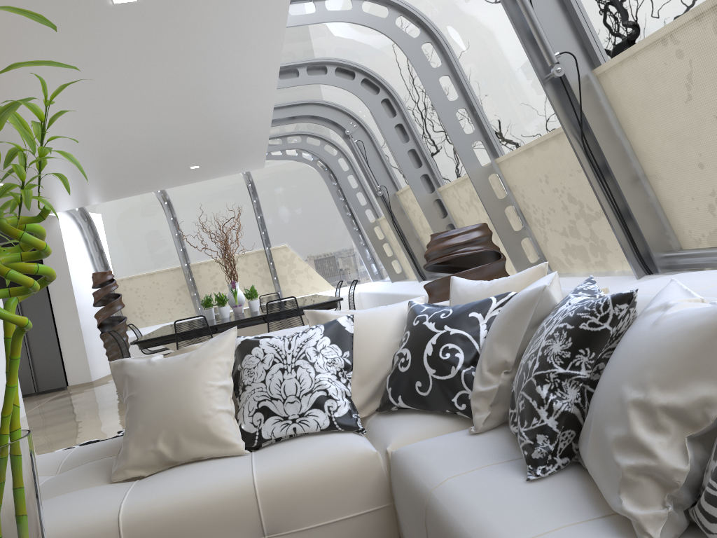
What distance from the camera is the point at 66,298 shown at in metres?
10.5

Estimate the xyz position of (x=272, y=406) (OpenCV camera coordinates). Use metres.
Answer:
(-0.35, 0.56, 2.51)

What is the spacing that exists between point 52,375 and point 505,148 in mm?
8887

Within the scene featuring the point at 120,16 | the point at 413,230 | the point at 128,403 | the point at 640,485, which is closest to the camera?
the point at 640,485

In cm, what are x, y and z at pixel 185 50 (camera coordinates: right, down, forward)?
(-126, -159, 452)

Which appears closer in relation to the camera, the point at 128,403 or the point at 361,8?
the point at 128,403

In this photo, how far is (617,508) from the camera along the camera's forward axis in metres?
1.26

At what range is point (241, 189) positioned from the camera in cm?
1114

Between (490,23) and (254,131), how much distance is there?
12.3ft

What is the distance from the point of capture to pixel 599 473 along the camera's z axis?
1395 millimetres

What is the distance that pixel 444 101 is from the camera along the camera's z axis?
5.02m

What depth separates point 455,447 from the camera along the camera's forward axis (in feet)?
6.53

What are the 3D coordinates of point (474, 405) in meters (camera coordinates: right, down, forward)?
(0.40, 0.47, 2.13)

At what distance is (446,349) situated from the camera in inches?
95.8

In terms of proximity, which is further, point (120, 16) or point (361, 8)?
point (361, 8)

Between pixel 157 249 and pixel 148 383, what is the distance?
943cm

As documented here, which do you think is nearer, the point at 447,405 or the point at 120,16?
the point at 447,405

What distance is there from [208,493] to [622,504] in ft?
4.64

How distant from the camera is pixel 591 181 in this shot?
354 cm

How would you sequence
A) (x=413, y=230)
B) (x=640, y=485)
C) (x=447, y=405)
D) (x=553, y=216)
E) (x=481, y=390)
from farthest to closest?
(x=413, y=230) > (x=553, y=216) > (x=447, y=405) > (x=481, y=390) > (x=640, y=485)

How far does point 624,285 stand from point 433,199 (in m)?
3.17

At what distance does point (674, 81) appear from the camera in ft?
9.71

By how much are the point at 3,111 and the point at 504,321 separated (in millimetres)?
1576
